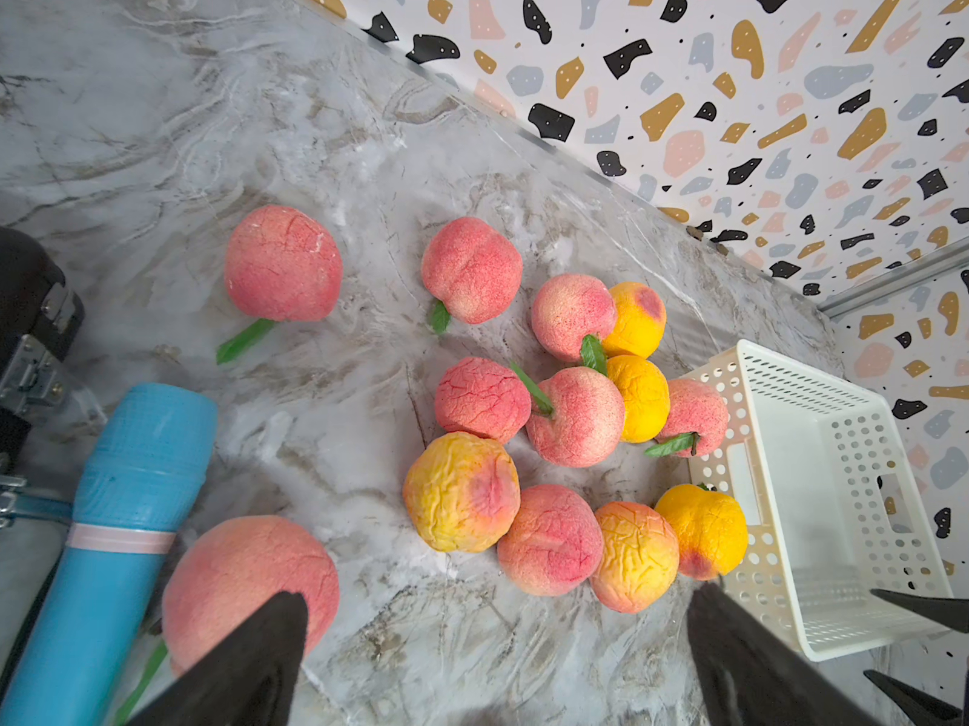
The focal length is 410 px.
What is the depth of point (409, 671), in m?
0.243
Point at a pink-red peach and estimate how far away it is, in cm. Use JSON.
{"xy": [550, 546], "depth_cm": 25.0}
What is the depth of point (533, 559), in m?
0.250
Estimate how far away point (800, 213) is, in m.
0.600
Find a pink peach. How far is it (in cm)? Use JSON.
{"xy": [283, 263], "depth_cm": 22.7}
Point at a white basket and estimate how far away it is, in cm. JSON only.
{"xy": [840, 535], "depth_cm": 53.8}
